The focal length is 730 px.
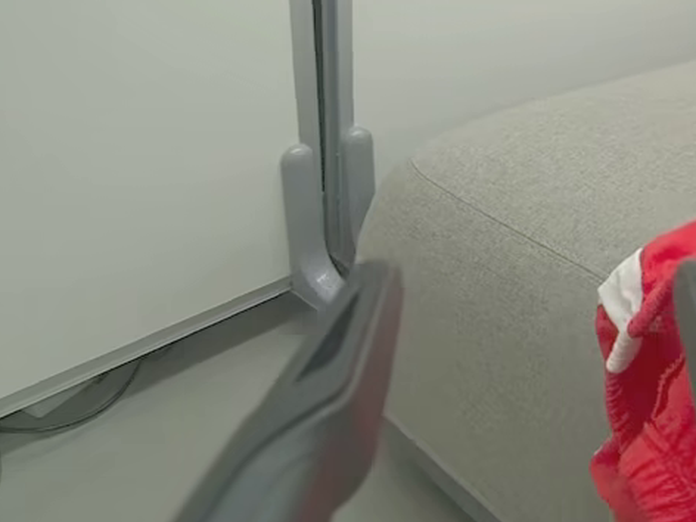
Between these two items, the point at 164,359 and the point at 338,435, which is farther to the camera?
the point at 164,359

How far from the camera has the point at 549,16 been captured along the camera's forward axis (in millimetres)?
959

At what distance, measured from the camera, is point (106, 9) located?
65.5 centimetres

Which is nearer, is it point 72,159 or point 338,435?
point 338,435

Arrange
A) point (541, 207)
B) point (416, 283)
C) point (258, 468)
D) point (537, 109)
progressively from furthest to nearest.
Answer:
point (537, 109) > point (416, 283) > point (541, 207) > point (258, 468)

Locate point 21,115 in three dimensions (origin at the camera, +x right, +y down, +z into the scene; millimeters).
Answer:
(-253, -117, 657)

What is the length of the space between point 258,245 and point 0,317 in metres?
0.244

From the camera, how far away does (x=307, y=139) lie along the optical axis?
0.826 metres

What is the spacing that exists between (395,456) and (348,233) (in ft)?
0.939

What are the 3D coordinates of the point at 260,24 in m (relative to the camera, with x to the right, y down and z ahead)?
(-0.081, -0.229, 0.734)

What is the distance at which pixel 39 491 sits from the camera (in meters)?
0.764

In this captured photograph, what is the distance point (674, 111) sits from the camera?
55.8cm

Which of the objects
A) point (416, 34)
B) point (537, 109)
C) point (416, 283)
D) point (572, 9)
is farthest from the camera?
point (572, 9)

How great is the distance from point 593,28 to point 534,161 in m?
0.629

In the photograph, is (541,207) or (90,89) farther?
(90,89)

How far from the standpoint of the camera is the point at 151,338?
0.824 metres

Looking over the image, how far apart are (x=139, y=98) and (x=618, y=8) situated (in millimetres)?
716

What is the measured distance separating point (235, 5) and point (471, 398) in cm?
43.7

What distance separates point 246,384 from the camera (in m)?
0.862

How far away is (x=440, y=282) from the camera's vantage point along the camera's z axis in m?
0.511

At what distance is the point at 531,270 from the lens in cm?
44.6

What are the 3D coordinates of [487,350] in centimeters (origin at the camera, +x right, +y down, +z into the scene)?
(9.2, 6.1, 48.1)

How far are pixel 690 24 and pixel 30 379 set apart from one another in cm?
111.4
